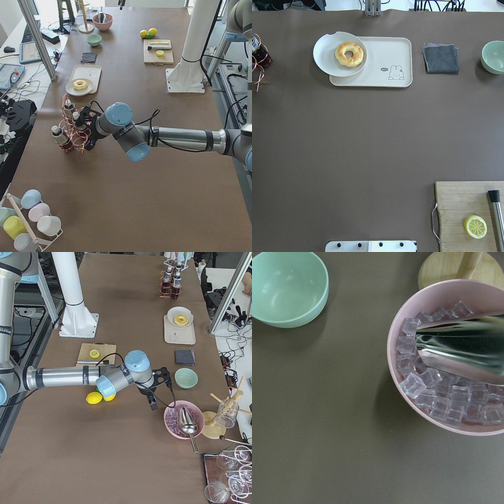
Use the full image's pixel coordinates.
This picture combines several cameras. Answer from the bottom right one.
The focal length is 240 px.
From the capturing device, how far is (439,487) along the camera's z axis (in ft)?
1.089

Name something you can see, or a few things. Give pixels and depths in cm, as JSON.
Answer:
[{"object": "scoop", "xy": [469, 357], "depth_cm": 29.4}]

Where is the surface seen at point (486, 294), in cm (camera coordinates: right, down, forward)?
(14.8, -11.3, 32.1)

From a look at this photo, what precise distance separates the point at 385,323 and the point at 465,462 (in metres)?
0.247

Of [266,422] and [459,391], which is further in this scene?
[266,422]

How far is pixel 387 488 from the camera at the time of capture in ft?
1.099

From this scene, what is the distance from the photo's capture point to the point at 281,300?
0.414 m

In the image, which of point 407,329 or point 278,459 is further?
point 278,459

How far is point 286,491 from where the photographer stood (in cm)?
34.0

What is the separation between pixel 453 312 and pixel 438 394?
12.3cm

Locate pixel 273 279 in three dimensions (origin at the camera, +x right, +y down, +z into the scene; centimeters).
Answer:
(-17.2, -16.3, 40.9)

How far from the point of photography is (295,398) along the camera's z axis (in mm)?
375

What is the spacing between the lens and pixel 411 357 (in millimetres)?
320

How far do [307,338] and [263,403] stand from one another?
12.0 centimetres

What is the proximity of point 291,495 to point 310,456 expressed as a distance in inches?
2.16

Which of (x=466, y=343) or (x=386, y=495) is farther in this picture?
(x=386, y=495)

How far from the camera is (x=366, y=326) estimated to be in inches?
15.85

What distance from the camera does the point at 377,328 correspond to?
1.316ft
